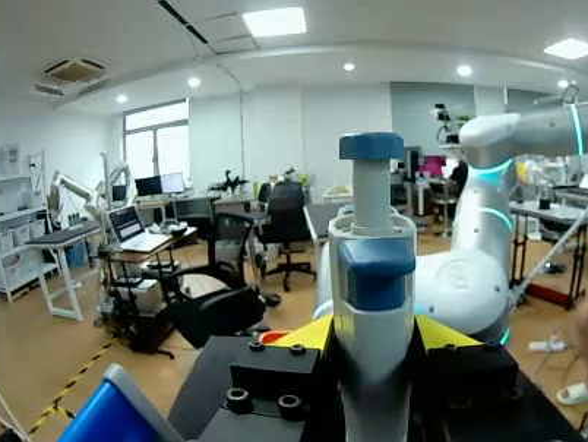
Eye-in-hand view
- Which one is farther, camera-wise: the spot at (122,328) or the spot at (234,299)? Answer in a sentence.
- Checking the spot at (122,328) against the spot at (234,299), the farther from the camera turns out to be the spot at (122,328).
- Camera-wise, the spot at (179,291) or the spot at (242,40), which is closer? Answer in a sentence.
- Depth-wise, of the spot at (179,291) and the spot at (242,40), the nearer is the spot at (179,291).
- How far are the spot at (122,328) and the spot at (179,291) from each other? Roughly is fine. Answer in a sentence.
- Taking depth into account, the spot at (122,328) and the spot at (179,291) are 0.7 metres apart.
